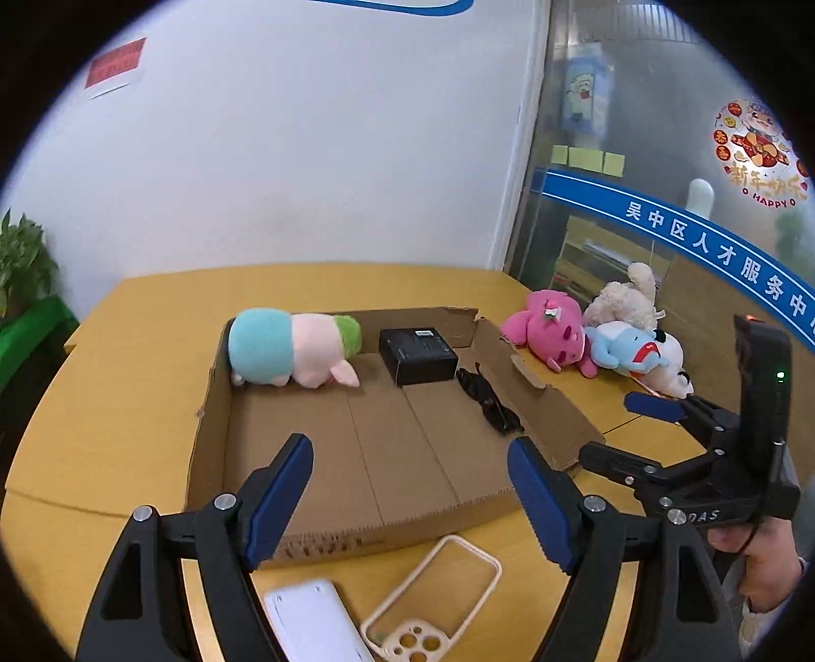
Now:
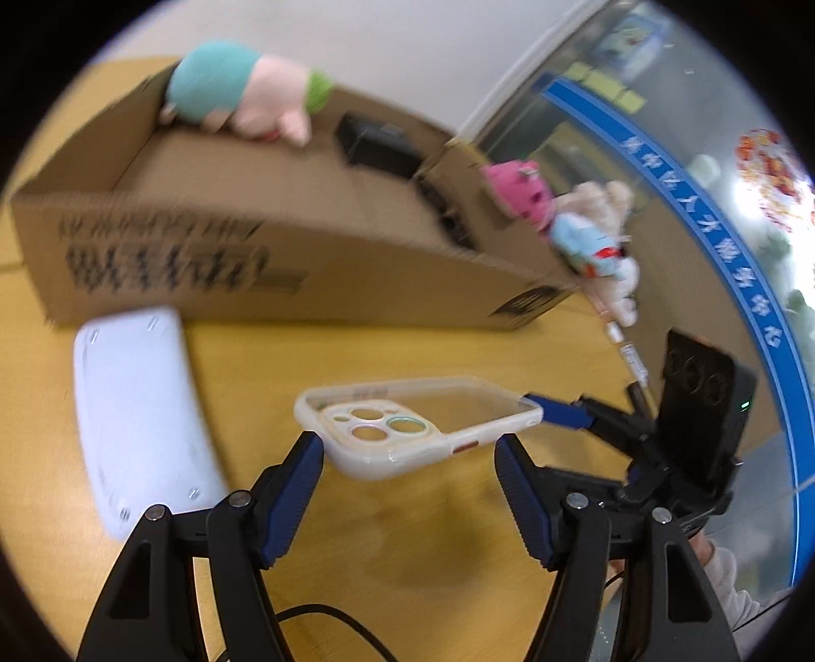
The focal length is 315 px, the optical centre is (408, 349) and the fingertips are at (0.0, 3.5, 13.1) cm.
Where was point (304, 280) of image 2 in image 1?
[386, 540]
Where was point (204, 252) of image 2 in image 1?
[323, 545]
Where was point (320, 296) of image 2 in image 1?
[399, 541]
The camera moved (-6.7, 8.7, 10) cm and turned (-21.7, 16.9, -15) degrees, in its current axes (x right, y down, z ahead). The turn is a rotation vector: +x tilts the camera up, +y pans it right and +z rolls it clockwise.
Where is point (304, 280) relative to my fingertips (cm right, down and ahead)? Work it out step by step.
Same point in image 1: (386, 540)
Lens distortion: too large to triangulate
Estimated depth ~ 15.7 cm
Right of the camera ~ -5.5 cm
Down from the camera ~ -3.7 cm
Offset = (right, down, depth) - fingertips = (-5.5, -3.7, 15.7) - (0.0, 3.5, 13.1) = (-5.5, -7.2, 2.6) cm
Would closing now pinch that exact spot? no
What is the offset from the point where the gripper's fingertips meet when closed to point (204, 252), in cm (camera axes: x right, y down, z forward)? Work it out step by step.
Same point in image 1: (323, 545)
Lens distortion: too large to triangulate
Estimated depth ~ 11.3 cm
Right of the camera ~ -9.1 cm
Down from the camera ~ -4.3 cm
Offset = (right, down, depth) - fingertips = (-9.1, -4.3, 11.3) - (0.0, 3.5, 13.1) = (-9.1, -7.8, -1.8) cm
Would closing now pinch that exact spot? no
